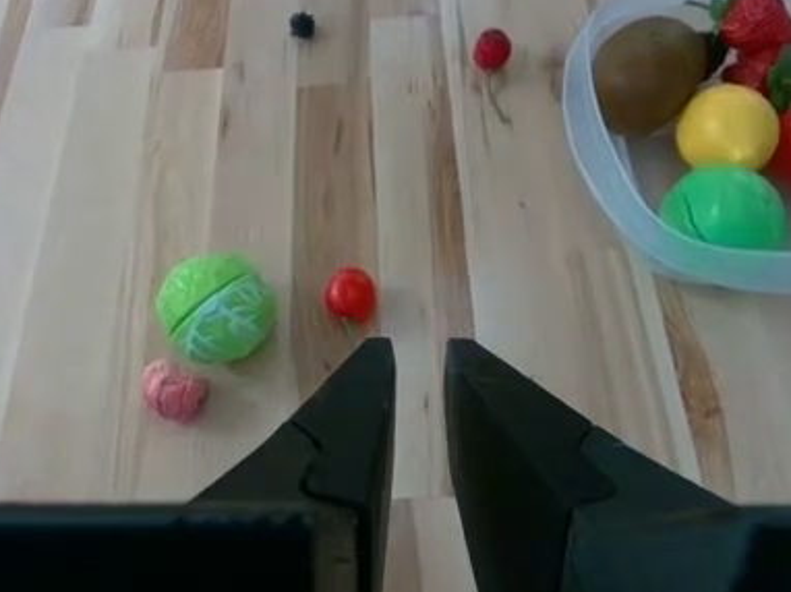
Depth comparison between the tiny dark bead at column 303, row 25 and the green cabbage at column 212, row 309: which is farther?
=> tiny dark bead
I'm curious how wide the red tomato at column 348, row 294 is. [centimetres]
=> 2.2
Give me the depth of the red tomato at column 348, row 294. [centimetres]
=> 30.1
